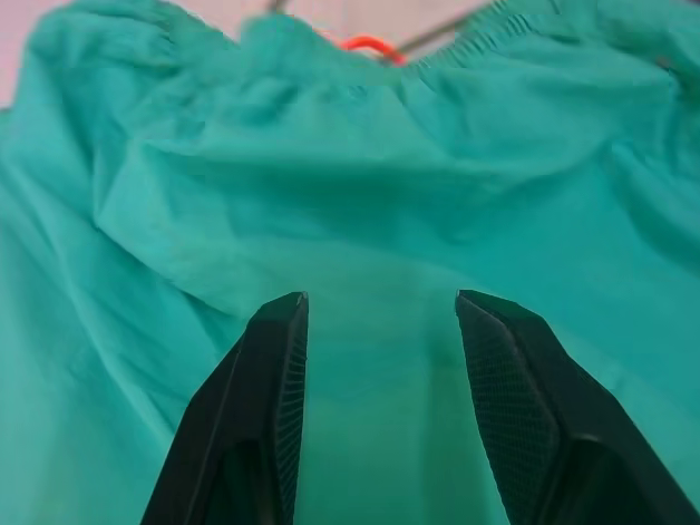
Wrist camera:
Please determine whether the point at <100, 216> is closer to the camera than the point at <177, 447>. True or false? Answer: False
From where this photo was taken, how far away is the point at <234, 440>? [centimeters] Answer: 6.1 cm
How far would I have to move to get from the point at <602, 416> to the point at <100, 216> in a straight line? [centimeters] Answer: 14.5 cm
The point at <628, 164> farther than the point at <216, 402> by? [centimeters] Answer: 7.8 cm
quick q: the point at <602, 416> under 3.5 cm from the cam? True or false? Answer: False
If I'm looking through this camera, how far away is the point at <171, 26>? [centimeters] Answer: 17.0 cm
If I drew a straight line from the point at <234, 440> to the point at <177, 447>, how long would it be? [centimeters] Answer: 0.8 cm
